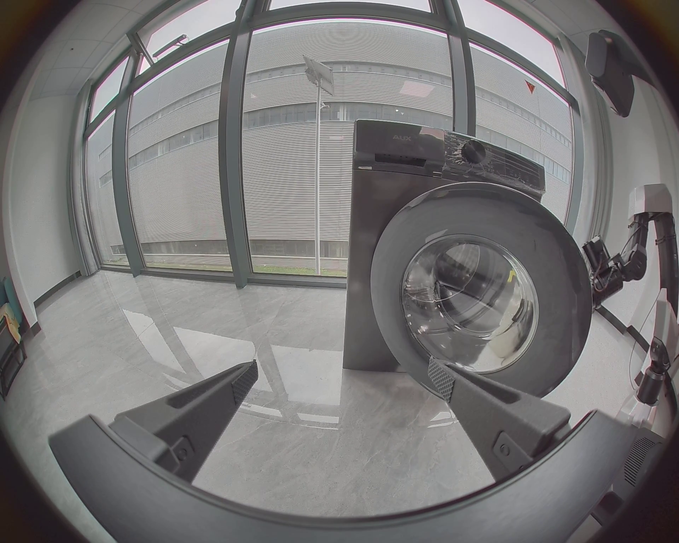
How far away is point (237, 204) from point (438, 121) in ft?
4.647

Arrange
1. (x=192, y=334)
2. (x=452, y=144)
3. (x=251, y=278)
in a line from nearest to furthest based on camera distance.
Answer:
(x=452, y=144)
(x=192, y=334)
(x=251, y=278)

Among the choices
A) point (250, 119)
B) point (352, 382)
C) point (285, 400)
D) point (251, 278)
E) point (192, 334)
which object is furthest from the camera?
point (251, 278)

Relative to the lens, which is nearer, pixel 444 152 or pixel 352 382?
pixel 444 152

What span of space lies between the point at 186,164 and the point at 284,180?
0.851 m

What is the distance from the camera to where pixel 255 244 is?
129.2cm

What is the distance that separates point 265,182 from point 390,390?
4.395 feet

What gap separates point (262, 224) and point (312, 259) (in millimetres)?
436

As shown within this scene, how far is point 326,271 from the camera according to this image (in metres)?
1.349

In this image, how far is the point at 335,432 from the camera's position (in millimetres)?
466

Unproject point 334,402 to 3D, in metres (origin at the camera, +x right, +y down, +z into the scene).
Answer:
(-0.016, 0.465, 0.567)

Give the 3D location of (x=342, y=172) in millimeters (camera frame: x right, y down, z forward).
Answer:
(20, -612, 1056)

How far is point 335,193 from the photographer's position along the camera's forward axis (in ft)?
3.653

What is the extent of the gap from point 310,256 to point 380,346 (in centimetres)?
86.3

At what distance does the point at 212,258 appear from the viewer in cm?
135.3

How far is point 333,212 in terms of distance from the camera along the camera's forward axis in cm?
116.8

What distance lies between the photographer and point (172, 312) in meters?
0.936

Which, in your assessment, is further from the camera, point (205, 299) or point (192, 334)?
point (205, 299)

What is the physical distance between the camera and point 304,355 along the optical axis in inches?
30.05

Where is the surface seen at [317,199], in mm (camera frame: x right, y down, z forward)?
(-136, -462, 1137)

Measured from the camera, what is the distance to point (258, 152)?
3.337ft

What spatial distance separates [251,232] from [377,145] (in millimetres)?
1152

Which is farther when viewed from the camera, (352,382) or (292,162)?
(292,162)
